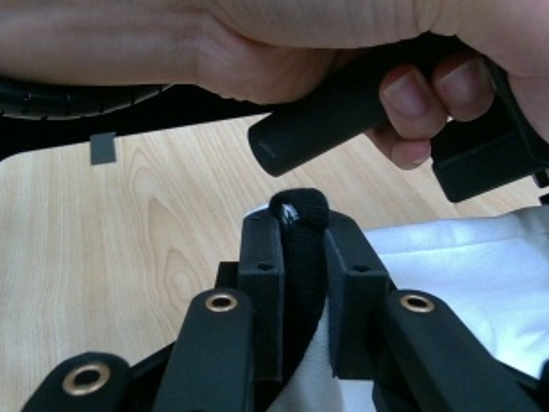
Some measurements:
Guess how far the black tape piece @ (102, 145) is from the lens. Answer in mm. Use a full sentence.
From the lens, the black tape piece @ (102, 145) is about 358 mm away.
